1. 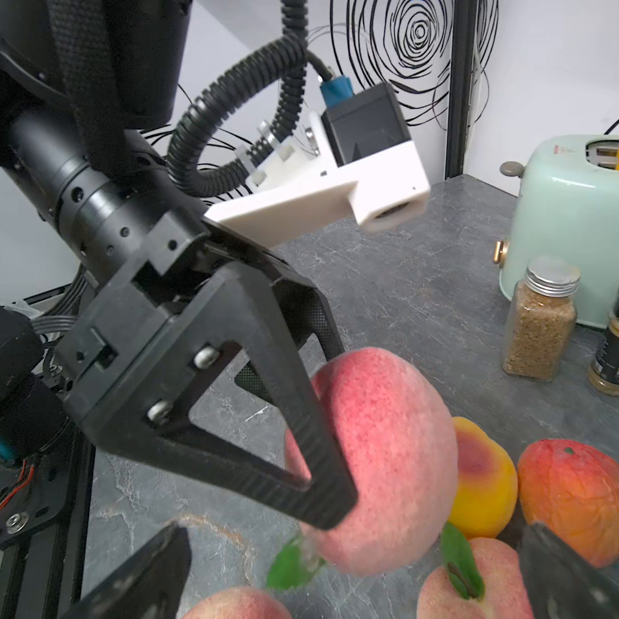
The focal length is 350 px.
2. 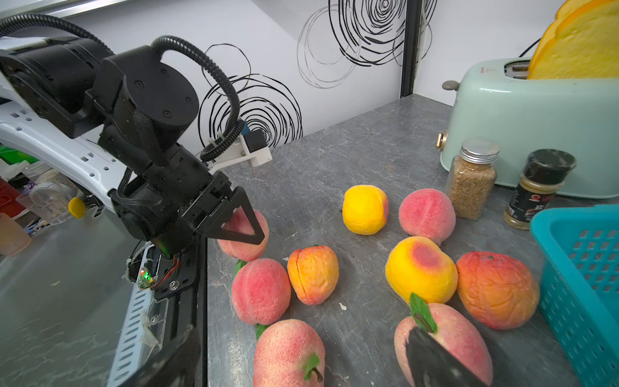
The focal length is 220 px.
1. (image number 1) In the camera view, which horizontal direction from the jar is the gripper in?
left
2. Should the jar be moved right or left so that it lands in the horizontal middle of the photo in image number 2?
left
